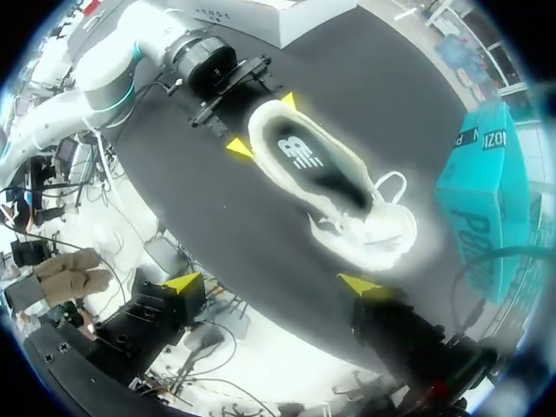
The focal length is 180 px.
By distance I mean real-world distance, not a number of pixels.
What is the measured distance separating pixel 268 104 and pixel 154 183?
266 millimetres

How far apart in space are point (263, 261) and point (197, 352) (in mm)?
862

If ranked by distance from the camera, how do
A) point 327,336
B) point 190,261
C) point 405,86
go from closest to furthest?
point 405,86 → point 327,336 → point 190,261

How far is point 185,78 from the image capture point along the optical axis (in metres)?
0.145

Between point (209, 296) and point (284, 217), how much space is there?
3.274 ft

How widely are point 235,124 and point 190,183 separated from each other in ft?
0.403

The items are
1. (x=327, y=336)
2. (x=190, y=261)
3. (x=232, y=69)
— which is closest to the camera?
(x=232, y=69)

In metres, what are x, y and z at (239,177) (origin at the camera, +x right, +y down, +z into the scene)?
(-0.051, -0.051, 0.278)

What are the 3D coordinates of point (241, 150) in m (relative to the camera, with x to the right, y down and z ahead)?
(-0.041, -0.082, 0.239)

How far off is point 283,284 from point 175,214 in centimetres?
22.8

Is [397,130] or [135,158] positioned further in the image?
[135,158]

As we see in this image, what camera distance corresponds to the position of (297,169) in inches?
9.22

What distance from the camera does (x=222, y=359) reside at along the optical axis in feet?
2.985

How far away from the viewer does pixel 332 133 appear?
257 millimetres

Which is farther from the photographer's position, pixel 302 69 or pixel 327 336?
pixel 327 336

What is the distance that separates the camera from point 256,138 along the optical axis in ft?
0.581

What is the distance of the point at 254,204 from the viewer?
28.2cm

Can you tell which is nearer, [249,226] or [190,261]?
[249,226]

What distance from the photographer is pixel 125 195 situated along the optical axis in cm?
112.8

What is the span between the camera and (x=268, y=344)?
3.924 ft

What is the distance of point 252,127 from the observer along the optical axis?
0.159m

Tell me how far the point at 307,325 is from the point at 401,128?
0.412 m

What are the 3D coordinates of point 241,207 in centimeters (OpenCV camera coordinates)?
(-4.9, -0.5, 28.4)
